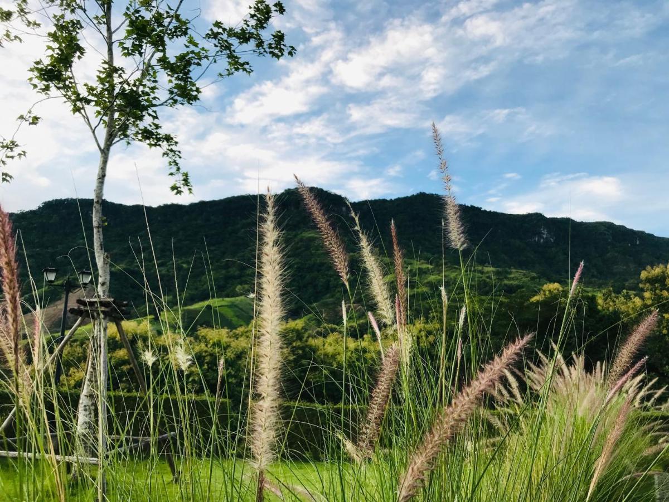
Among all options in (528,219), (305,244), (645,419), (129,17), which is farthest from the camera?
(528,219)

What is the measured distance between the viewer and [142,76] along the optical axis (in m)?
9.38

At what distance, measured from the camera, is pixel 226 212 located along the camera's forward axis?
53.2 m

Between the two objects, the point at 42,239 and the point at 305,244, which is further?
the point at 42,239

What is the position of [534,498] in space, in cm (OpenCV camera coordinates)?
(89, 110, 222)

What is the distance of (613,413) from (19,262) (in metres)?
4.35

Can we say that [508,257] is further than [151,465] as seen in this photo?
Yes

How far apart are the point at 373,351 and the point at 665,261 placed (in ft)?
203

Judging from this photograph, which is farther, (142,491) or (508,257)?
(508,257)

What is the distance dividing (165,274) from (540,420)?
2323 centimetres

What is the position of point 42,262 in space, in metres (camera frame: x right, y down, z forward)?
(-14.72, 0.58, 25.16)

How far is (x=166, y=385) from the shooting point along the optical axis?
2104 millimetres

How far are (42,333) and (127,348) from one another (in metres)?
1.68

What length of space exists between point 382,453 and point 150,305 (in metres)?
12.6

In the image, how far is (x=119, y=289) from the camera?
22.1 metres

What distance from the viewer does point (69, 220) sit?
153 ft

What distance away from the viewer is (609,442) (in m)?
1.83

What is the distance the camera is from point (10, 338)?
1.55 meters

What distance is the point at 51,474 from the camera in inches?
74.0

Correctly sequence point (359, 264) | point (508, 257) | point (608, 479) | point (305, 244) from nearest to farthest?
point (359, 264)
point (608, 479)
point (305, 244)
point (508, 257)

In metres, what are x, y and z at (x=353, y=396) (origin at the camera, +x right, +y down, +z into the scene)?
(0.27, 2.12, 7.30)

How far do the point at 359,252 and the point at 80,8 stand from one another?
1009 centimetres

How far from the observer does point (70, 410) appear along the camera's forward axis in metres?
2.74
